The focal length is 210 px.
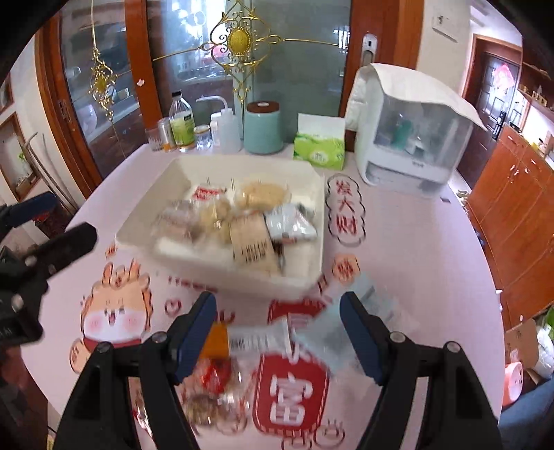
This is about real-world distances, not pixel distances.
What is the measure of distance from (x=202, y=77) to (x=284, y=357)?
0.731m

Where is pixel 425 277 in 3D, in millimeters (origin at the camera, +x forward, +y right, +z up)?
(324, 279, -75)

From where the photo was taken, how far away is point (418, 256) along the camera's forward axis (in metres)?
0.353

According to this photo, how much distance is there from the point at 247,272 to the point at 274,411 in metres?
0.189

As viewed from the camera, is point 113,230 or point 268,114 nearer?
point 113,230

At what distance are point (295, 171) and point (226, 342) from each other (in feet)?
1.049

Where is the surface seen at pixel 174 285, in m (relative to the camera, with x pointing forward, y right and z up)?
(0.314, -0.170, -0.078)

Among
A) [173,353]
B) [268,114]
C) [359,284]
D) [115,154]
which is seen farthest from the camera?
[115,154]

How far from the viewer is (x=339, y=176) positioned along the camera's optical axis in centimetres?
49.9

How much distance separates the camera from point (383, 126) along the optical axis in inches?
13.98

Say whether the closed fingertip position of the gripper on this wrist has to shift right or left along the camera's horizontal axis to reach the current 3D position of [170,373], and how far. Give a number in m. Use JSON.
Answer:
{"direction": "left", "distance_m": 0.040}

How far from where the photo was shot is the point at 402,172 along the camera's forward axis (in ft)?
1.344

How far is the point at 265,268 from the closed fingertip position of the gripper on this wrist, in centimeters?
17.7

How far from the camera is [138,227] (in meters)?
0.317

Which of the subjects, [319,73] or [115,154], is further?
[115,154]

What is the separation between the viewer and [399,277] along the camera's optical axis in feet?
1.071

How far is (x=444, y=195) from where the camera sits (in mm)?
484

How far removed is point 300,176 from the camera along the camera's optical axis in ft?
1.316

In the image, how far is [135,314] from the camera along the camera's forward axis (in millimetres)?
276

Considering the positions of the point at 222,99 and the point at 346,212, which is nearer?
the point at 346,212

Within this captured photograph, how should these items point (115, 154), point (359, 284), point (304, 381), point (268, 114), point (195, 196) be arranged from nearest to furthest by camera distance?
1. point (304, 381)
2. point (359, 284)
3. point (195, 196)
4. point (268, 114)
5. point (115, 154)

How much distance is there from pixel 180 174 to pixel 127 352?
17.09 inches

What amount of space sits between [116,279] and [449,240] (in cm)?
72.0

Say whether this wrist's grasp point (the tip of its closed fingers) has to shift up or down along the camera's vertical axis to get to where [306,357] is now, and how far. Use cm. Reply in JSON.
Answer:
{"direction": "down", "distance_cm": 12.5}

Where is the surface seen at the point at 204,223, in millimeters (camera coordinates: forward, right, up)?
(348, -126, 26)

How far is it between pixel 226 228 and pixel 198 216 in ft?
0.192

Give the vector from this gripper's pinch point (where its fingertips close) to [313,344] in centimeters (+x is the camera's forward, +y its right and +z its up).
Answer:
(11.4, 4.4, -9.9)
